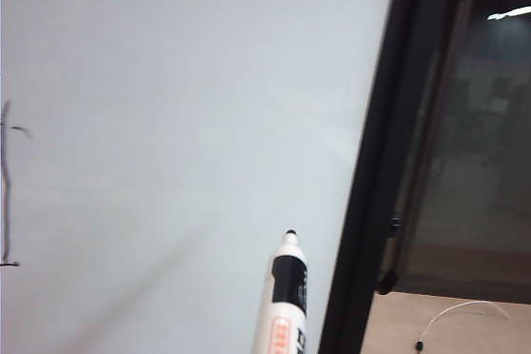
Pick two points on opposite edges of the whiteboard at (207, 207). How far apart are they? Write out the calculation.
Actual size ≈ 26.0 cm
Opposite edges: (11, 203), (345, 210)
Apparent size = √((345 − 11)² + (210 − 203)²) = 334 px
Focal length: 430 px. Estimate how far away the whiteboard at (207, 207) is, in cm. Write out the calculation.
Distance = focal length × actual size ÷ apparent size = 430 × 26.0 ÷ 334 = 33.5 cm
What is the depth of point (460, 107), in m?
1.993
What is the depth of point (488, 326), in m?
2.079
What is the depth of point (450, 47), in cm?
190.2
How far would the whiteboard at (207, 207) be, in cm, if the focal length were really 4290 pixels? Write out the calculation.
Distance = focal length × actual size ÷ apparent size = 4290 × 26.0 ÷ 334 = 334.0 cm
